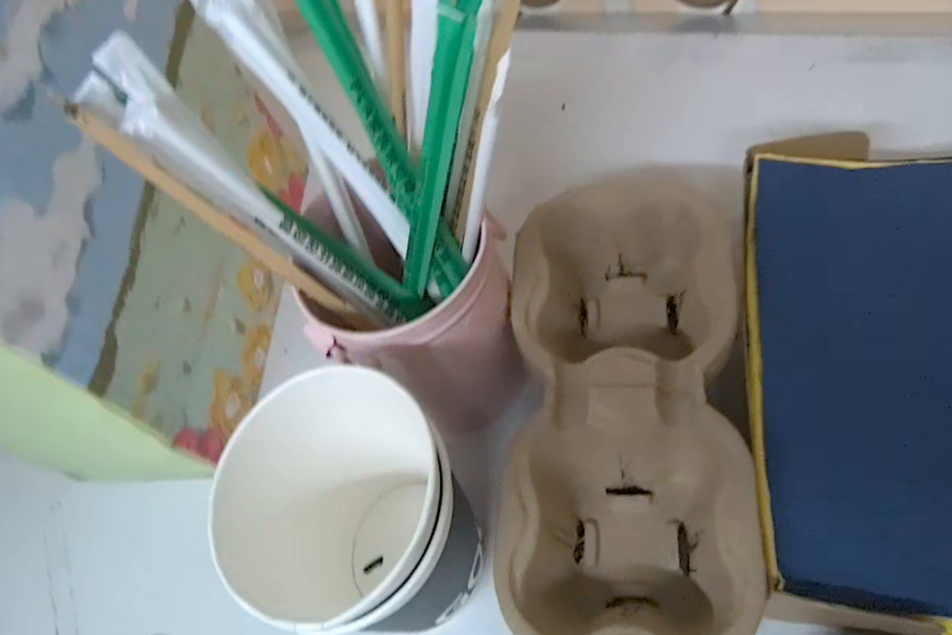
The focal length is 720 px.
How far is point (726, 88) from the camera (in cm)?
47.0
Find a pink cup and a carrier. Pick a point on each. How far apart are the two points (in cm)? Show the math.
Pink cup: pixel (461, 358), depth: about 33.6 cm
Carrier: pixel (626, 424), depth: about 30.8 cm
Gap across the image: about 7.6 cm
Depth gap = 33.6 - 30.8 = 2.8 cm
Straight-line distance = sqrt(gap across the image^2 + depth gap^2) = sqrt(7.6^2 + 2.8^2) = 8.1 cm
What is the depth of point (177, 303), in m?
0.37
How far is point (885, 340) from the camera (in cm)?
31.9
